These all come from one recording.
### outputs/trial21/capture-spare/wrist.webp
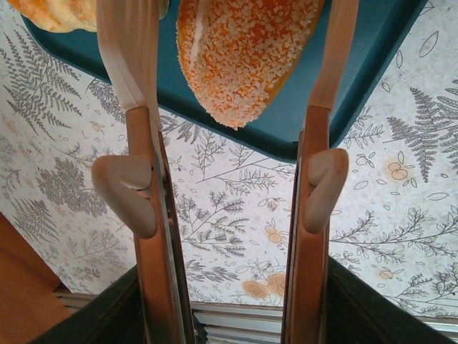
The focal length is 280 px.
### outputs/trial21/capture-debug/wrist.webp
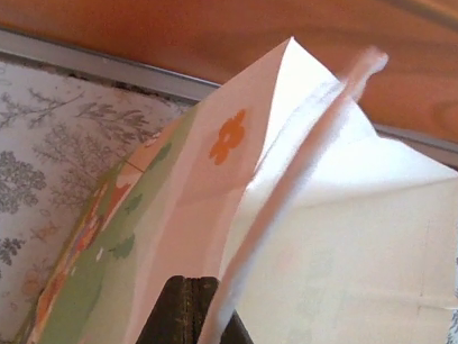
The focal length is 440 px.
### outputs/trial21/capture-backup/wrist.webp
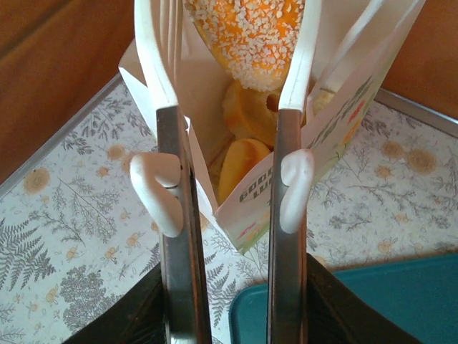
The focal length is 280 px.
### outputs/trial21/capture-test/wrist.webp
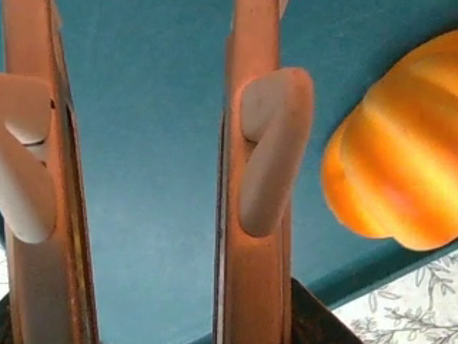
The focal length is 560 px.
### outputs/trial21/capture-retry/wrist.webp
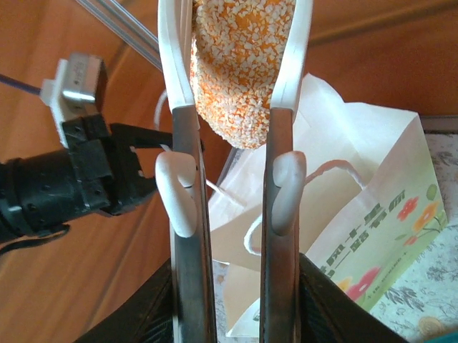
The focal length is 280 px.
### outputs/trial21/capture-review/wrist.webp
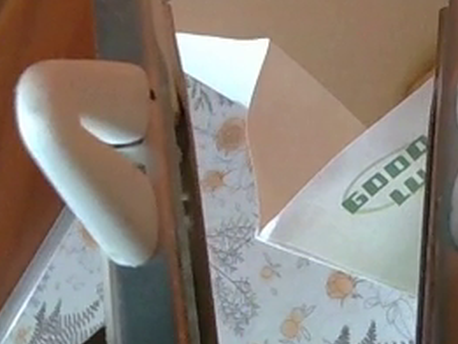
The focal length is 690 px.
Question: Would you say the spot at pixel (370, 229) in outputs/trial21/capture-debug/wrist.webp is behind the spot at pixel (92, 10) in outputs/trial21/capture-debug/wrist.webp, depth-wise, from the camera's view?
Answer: No.

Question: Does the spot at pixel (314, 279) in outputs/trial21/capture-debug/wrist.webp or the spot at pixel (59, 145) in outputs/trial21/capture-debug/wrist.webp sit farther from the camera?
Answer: The spot at pixel (59, 145) in outputs/trial21/capture-debug/wrist.webp.

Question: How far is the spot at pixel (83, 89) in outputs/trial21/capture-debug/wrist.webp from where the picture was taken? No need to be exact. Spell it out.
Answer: Forty centimetres.

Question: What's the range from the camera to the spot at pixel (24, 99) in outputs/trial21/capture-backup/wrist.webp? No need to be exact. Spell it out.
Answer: Forty-seven centimetres.

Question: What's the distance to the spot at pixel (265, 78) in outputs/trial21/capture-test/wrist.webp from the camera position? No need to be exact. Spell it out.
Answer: Eight centimetres.

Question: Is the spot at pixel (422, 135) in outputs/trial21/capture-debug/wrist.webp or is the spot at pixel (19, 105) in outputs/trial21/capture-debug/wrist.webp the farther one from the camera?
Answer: The spot at pixel (422, 135) in outputs/trial21/capture-debug/wrist.webp.

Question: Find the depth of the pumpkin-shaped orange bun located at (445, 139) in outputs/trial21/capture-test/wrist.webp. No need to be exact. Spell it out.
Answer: Nineteen centimetres.

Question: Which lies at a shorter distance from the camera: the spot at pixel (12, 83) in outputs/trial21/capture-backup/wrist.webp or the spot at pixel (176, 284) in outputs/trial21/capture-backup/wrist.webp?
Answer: The spot at pixel (176, 284) in outputs/trial21/capture-backup/wrist.webp.

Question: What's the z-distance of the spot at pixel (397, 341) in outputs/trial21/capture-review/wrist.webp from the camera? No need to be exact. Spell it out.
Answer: Forty-one centimetres.

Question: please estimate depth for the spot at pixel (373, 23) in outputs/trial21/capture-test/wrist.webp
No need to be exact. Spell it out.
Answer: Twenty-three centimetres.

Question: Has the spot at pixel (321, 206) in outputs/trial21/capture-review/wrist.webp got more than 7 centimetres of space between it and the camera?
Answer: Yes.

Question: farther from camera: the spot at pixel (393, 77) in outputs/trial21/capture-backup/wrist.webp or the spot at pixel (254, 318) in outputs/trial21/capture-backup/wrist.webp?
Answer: The spot at pixel (393, 77) in outputs/trial21/capture-backup/wrist.webp.

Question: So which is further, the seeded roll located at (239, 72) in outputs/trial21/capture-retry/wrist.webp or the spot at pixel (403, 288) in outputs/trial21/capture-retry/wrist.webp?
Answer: The spot at pixel (403, 288) in outputs/trial21/capture-retry/wrist.webp.

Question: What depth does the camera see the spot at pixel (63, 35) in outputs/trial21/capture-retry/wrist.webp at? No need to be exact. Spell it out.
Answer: Fifty centimetres.

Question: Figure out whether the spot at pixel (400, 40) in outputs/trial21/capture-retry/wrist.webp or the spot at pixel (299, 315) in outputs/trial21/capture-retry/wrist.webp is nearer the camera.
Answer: The spot at pixel (299, 315) in outputs/trial21/capture-retry/wrist.webp.

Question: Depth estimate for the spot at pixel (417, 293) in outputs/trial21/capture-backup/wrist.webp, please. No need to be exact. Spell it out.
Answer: Thirty-two centimetres.

